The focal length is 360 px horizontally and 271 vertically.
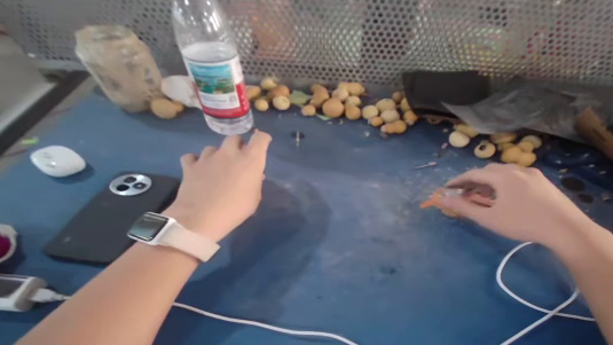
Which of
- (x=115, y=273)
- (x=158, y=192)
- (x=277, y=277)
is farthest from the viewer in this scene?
(x=158, y=192)

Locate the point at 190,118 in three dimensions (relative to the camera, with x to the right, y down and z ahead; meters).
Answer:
(-0.170, -0.096, 0.613)

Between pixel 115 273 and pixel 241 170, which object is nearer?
pixel 115 273

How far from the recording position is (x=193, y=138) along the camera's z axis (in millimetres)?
561

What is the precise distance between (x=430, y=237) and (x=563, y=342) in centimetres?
18.6

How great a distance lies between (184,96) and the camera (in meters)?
0.612

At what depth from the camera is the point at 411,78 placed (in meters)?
0.617

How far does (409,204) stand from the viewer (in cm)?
43.0

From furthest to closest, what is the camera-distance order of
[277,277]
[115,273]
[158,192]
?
[158,192]
[277,277]
[115,273]

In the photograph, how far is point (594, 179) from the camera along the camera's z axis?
0.458m

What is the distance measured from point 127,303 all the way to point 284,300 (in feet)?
0.422

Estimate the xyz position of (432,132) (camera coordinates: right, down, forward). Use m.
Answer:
(0.190, -0.076, 0.566)

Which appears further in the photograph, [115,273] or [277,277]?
[277,277]

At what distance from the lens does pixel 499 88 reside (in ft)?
1.886

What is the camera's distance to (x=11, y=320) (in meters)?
0.310

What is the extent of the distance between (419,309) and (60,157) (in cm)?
47.4

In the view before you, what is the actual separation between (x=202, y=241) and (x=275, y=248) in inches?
3.68

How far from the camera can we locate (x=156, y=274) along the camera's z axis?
0.282 metres

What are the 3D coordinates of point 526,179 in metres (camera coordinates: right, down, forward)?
(0.208, 0.007, 0.333)

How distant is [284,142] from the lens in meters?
0.542

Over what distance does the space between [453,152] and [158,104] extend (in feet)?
1.408

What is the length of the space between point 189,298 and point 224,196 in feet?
0.430
